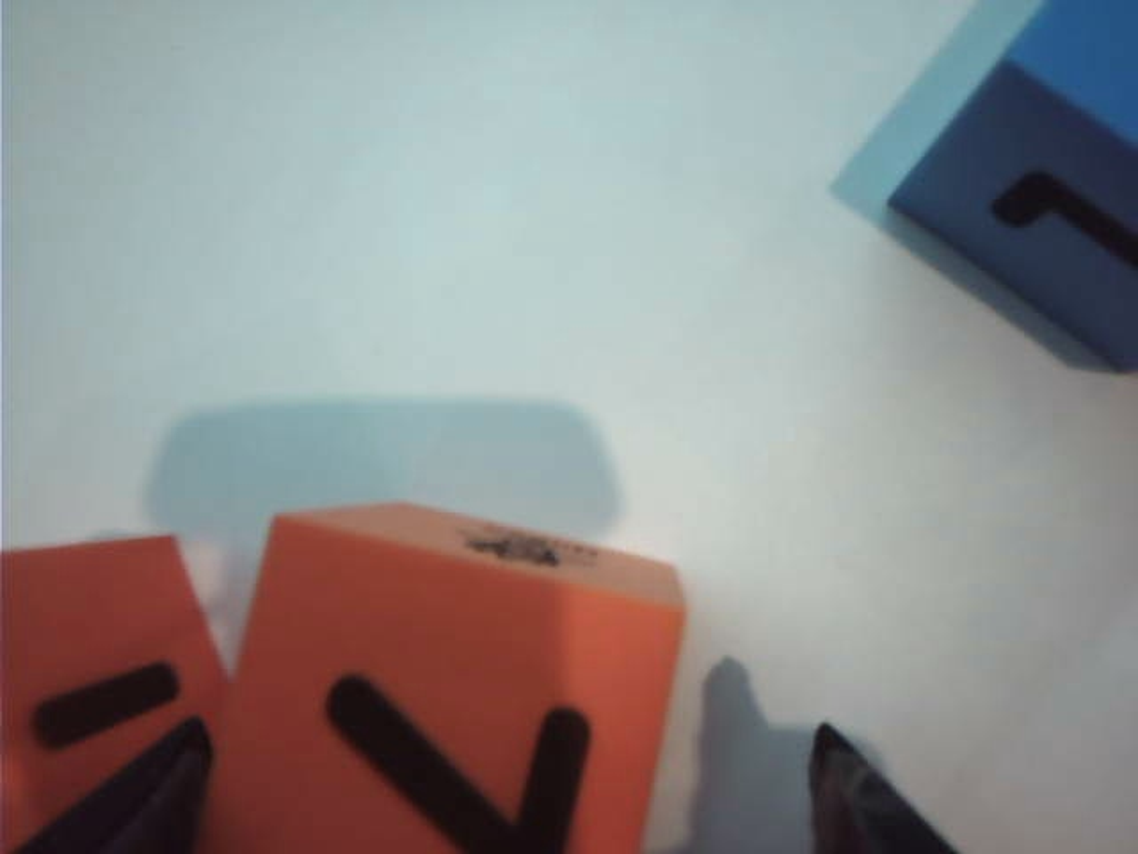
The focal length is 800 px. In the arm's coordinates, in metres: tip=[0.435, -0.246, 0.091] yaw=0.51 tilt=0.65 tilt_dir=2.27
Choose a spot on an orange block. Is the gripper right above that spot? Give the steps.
Orange block: pixel (443, 694)
Where the gripper would land: (505, 752)
Offset right in the image ~ -0.007 m
Offset up in the image ~ 0.006 m
Image right, in the arm's axes = (cos(yaw), sin(yaw)) = (cos(0.51), sin(0.51)) = (0.873, 0.488)
Image up, in the arm's axes = (-sin(yaw), cos(yaw)) = (-0.488, 0.873)
Move = offset right * image right + offset up * image up = -0.007 * (0.873, 0.488) + 0.006 * (-0.488, 0.873) = (-0.009, 0.002) m
New position = tip + move = (0.435, -0.246) + (-0.009, 0.002) = (0.426, -0.244) m
Distance to move = sqrt((-0.009)**2 + 0.002**2) = 0.009 m
Lined up (within 0.02 m)? 0.009 < 0.02, so yes
